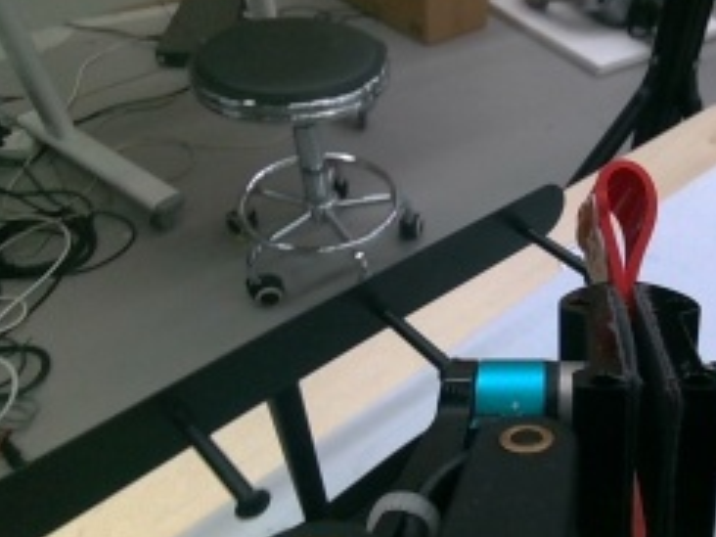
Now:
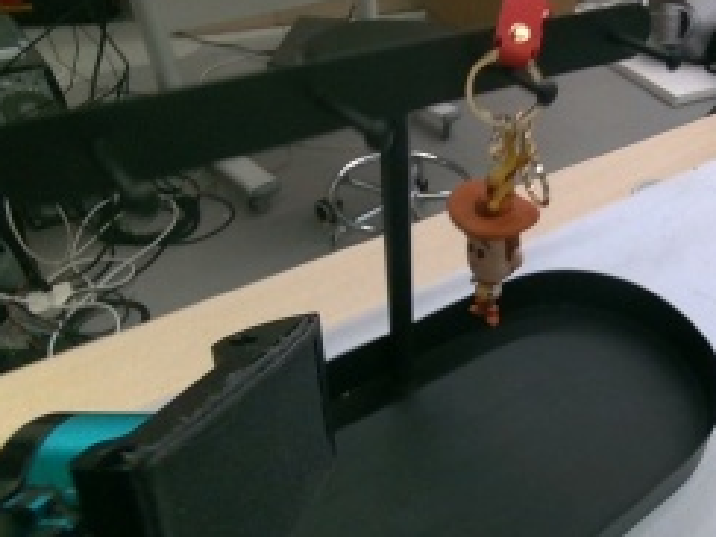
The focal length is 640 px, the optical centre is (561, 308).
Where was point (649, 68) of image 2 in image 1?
[570, 36]
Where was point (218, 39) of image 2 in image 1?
[94, 24]
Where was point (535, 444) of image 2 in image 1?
out of view
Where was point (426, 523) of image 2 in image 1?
out of view
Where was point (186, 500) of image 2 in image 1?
on the gripper
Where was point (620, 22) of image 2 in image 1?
[530, 211]
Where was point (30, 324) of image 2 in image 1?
out of view
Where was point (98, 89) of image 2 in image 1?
out of view
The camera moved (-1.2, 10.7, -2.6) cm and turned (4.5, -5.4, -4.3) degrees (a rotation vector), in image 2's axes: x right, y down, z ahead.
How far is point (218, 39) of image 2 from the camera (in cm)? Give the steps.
Same point in image 1: (94, 24)
Lens distortion: small
Corrected for the turn = (94, 24) rotated by (-4.5, 5.4, 4.3) degrees = (212, 68)
Parallax in y = 68 − 39 = 29 px
Pixels from centre = 68 − 308 = -240 px
Depth = (focal length × move down − pixels from centre × move ahead) / parallax = (640 × 10.7 − (-240) × (-2.6)) / 29 = (6848 − 624) / 29 = 6224 / 29 = 214.6 cm
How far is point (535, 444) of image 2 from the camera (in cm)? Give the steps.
Same point in image 1: out of view, so can't triangulate
Estimated depth ≈ 33.7 cm
